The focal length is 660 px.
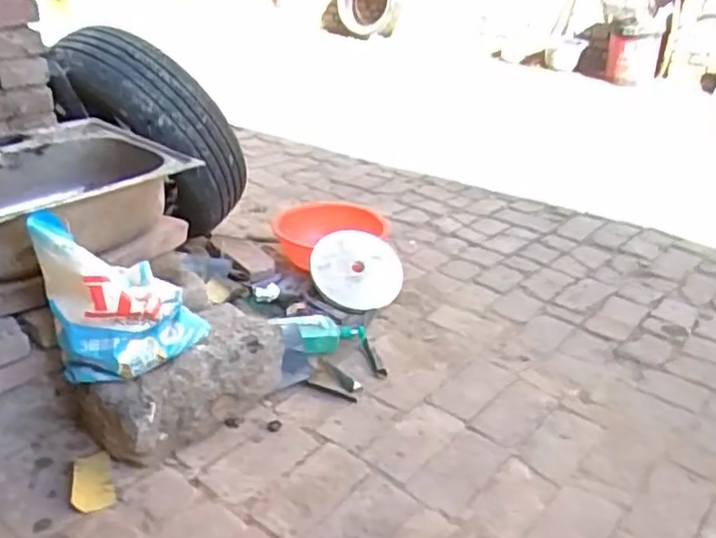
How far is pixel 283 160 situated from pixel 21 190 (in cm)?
144.9

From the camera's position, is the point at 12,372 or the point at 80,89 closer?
the point at 12,372

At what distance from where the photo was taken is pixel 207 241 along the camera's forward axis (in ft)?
6.417

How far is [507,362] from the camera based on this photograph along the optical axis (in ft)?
5.243

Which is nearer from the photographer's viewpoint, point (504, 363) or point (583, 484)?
point (583, 484)

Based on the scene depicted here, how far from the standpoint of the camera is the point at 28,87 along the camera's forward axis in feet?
4.906

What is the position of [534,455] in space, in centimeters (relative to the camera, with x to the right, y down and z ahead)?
(35.5, 37.4, 132.2)

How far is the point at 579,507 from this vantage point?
1209 mm

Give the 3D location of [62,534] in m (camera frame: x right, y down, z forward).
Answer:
(-0.499, 0.448, 1.112)

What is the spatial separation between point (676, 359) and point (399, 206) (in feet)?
3.364

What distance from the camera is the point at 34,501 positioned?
117.5 centimetres

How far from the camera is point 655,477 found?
1.267 m

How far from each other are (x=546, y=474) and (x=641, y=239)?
3.665 feet

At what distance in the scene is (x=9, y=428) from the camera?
1.252m

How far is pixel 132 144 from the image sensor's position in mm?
1470

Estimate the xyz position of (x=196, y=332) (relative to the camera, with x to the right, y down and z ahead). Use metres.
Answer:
(-0.320, 0.125, 1.302)

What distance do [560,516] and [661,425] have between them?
0.369 metres

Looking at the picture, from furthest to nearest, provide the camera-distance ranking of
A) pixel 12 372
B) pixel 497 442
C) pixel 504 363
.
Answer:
pixel 504 363, pixel 497 442, pixel 12 372

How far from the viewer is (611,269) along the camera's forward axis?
2000 mm

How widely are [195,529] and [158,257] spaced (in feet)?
1.892

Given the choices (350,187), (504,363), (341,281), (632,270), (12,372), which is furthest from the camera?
(350,187)

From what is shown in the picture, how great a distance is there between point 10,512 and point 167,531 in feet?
0.948

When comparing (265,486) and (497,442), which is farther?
(497,442)
